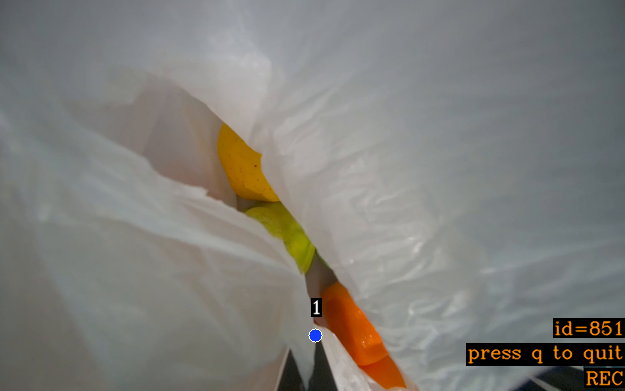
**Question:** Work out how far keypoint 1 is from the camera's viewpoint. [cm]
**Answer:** 9

